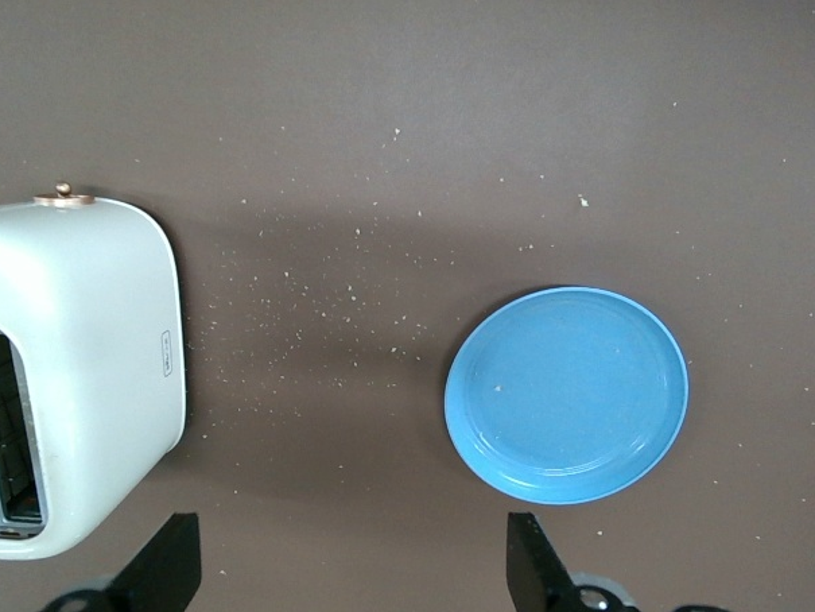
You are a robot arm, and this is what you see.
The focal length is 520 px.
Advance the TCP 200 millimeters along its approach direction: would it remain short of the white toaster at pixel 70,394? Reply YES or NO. NO.
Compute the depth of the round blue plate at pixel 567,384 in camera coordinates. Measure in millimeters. 446 millimeters.
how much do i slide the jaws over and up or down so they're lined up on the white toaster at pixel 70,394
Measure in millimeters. Move 178 millimeters to the left and 10 millimeters up.
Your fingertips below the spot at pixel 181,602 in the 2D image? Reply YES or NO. NO.
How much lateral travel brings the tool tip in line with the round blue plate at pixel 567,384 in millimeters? For the round blue plate at pixel 567,384: 163 millimeters to the right.
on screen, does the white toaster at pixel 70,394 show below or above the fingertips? The white toaster at pixel 70,394 appears above the fingertips in the photo.
